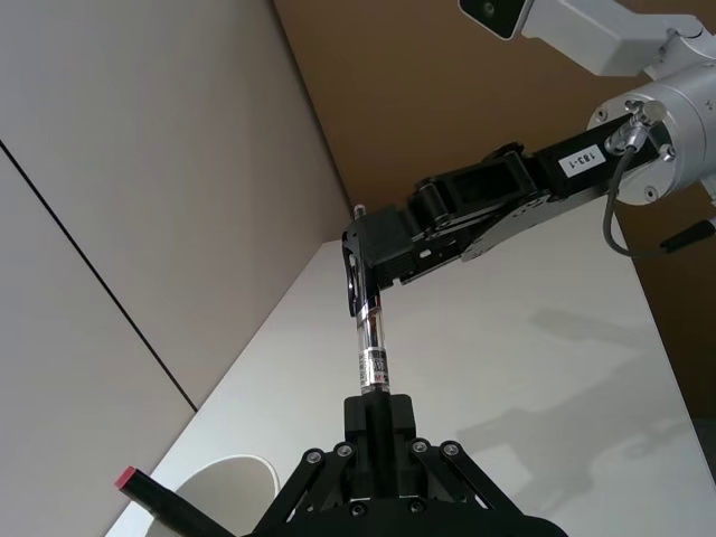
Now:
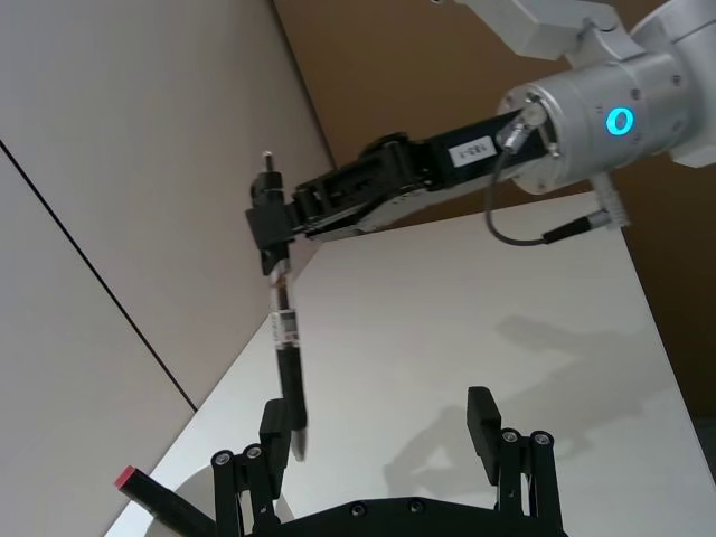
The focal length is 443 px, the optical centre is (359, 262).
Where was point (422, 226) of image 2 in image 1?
hidden
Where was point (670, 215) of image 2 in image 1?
[670, 216]
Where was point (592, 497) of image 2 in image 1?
[593, 498]
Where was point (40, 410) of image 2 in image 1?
[40, 410]
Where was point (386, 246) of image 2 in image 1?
hidden
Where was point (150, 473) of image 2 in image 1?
[151, 474]
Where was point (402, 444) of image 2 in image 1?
hidden
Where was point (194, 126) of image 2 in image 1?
[194, 126]
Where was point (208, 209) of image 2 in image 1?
[208, 209]
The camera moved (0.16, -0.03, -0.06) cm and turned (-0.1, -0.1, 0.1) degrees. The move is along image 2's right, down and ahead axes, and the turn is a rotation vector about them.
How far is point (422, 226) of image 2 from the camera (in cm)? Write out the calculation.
Same point in image 1: hidden, so can't triangulate
Depth ≈ 81.5 cm
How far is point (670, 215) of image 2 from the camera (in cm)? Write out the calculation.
Same point in image 1: (670, 216)
Lens distortion: small
Without the rotation = (670, 216) rotated by (0.1, 0.1, -0.1) degrees = (671, 215)
Shift in x = 671 − 670 = 1 px, too small to triangulate
Depth ≈ 73.9 cm
